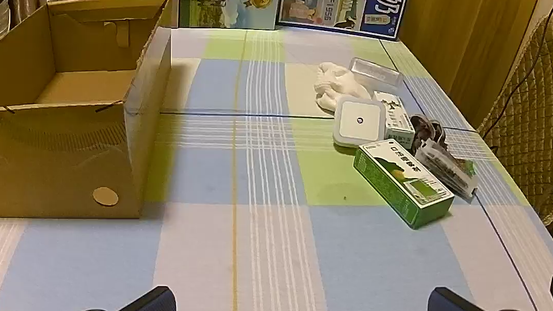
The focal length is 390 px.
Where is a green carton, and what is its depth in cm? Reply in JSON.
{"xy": [403, 184], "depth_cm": 40.0}
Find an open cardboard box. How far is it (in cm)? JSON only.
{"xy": [50, 111], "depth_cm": 24.8}
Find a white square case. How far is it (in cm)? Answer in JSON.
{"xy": [358, 123], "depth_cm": 47.1}
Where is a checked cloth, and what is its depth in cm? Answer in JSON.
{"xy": [260, 230], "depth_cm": 36.5}
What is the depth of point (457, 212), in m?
0.43
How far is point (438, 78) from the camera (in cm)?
103.7
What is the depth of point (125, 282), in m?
0.29
